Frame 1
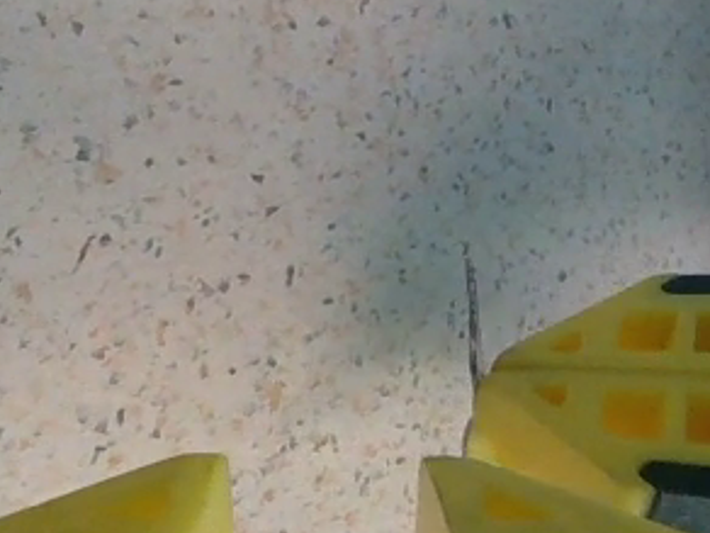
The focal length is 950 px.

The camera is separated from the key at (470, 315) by 0.243 m.
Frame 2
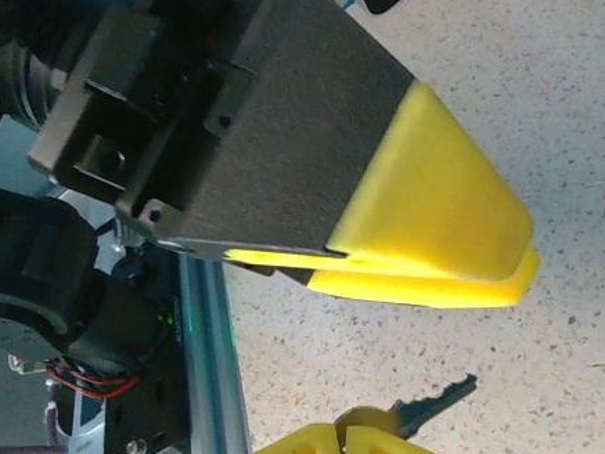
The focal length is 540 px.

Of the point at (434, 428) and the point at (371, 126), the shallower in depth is the point at (371, 126).
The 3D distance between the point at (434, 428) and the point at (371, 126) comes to 0.207 m.
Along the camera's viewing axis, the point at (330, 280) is 0.158 m out.
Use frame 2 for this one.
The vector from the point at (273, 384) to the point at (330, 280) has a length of 0.196 m.
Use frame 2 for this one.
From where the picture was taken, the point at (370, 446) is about 0.080 m away.
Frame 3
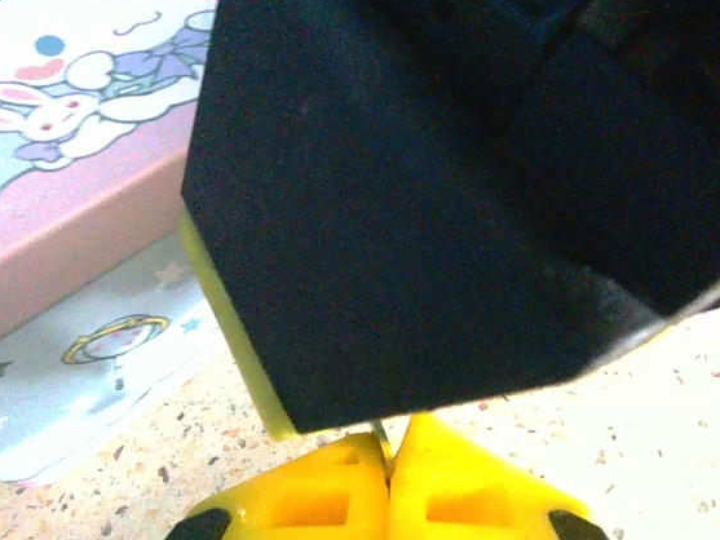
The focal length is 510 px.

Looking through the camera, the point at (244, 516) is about 0.063 m away.
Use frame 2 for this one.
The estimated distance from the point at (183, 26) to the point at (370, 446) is 0.104 m.
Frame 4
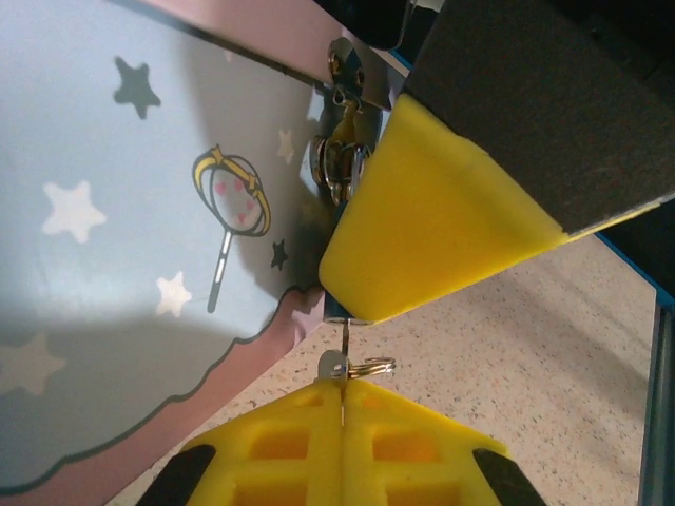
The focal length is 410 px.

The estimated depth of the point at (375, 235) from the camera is 0.081 m.
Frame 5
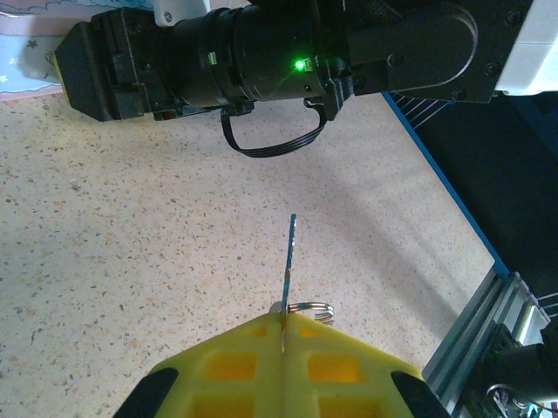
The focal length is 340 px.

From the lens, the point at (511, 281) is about 0.650 m away.
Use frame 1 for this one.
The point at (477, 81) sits 0.238 m from the camera.
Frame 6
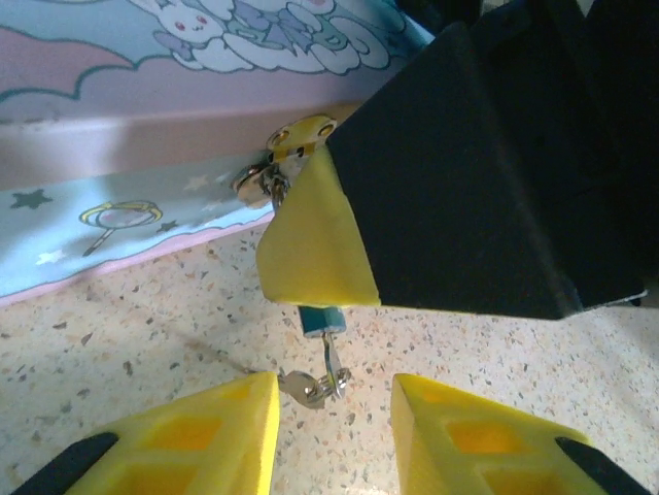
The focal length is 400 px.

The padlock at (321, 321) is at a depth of 0.100 m.
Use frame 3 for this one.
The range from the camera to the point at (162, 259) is 0.103 m.
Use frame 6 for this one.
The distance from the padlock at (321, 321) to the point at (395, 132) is 0.049 m.
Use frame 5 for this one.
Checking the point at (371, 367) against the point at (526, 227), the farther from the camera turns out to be the point at (526, 227).
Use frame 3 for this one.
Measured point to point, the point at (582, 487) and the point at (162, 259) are 0.116 m apart.
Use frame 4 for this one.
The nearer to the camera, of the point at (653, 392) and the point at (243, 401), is the point at (243, 401).
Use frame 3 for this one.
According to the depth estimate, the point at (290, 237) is 0.052 m from the camera.
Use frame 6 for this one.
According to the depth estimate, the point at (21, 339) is 0.106 m from the camera.
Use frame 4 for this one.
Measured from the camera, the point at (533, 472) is 0.238 m away.
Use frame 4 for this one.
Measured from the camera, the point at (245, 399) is 0.186 m away.
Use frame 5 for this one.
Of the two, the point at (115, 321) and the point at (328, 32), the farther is the point at (115, 321).
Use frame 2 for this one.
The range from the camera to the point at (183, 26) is 0.133 m.
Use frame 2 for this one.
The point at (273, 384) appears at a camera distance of 0.334 m.
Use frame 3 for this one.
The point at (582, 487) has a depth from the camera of 0.126 m.
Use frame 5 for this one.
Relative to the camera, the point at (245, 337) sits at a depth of 0.076 m.
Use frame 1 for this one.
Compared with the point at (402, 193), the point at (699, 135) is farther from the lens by 0.111 m.
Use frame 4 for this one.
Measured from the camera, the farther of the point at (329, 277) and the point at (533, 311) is the point at (533, 311).
